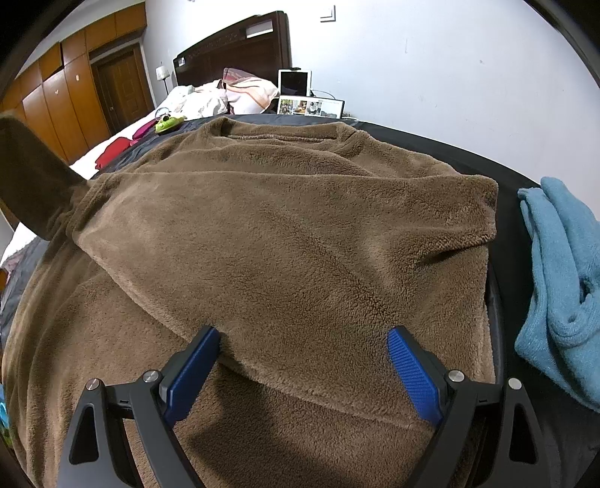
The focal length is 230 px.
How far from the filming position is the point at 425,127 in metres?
0.671

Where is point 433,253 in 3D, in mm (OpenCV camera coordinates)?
(77, -6, 122)

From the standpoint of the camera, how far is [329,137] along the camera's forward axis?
0.880ft

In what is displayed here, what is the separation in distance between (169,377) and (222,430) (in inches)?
1.84

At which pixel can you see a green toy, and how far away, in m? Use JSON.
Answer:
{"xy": [169, 124], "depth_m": 0.420}

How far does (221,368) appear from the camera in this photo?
0.349 feet

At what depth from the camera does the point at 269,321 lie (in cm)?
10.8

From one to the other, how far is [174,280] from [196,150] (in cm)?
23.9

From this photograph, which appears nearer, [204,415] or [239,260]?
[204,415]

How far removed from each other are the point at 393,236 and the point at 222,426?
0.138 m

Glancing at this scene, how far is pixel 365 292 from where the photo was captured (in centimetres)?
11.3

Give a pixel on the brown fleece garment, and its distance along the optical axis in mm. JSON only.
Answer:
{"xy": [285, 240], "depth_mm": 134}

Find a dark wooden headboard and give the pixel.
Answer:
(240, 49)

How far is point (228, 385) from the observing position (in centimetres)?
10.1

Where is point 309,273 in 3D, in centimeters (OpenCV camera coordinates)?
(0.3, 0.5, 12.0)

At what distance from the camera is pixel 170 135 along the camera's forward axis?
16.09 inches

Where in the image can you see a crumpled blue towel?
(563,270)

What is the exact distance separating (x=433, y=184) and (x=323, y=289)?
0.348 feet

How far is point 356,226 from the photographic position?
0.138 m

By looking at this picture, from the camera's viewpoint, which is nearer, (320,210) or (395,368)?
(395,368)
